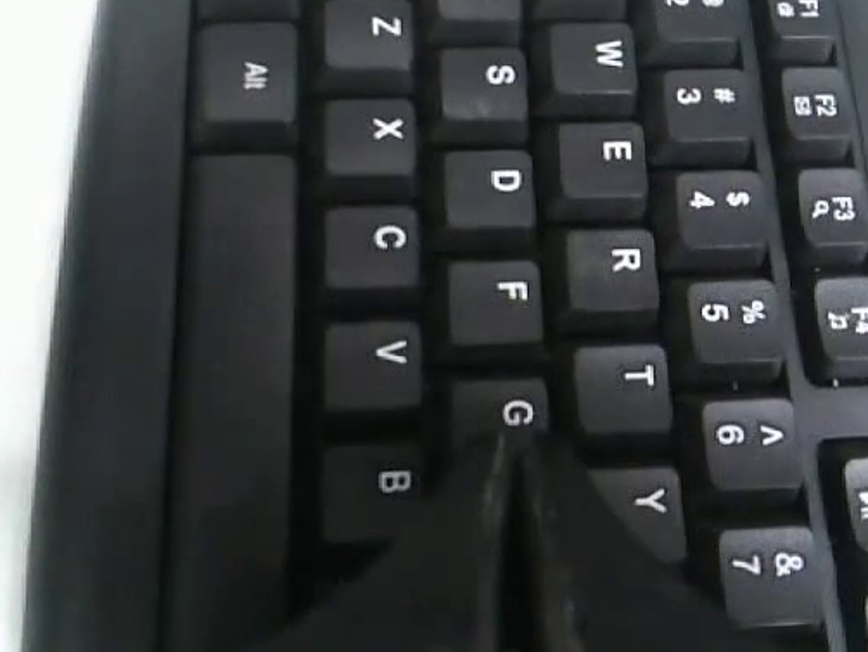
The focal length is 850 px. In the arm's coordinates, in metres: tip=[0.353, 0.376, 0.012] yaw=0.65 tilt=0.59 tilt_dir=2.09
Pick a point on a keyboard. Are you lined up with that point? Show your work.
Keyboard: pixel (429, 184)
Where the gripper would land: (512, 539)
Gap right in the image ~ -0.014 m
Gap up in the image ~ 0.056 m
Image right, in the arm's axes = (cos(yaw), sin(yaw)) = (cos(0.65), sin(0.65)) = (0.796, 0.605)
Image up, in the arm's axes = (-sin(yaw), cos(yaw)) = (-0.605, 0.796)
Move = gap right * image right + gap up * image up = -0.014 * (0.796, 0.605) + 0.056 * (-0.605, 0.796) = (-0.045, 0.036) m
Goal = tip + move = (0.353, 0.376) + (-0.045, 0.036) = (0.308, 0.412) m
Length of the move = sqrt((-0.045)**2 + 0.036**2) = 0.058 m
Lined up (within 0.02 m)? 0.058 >= 0.02, so no
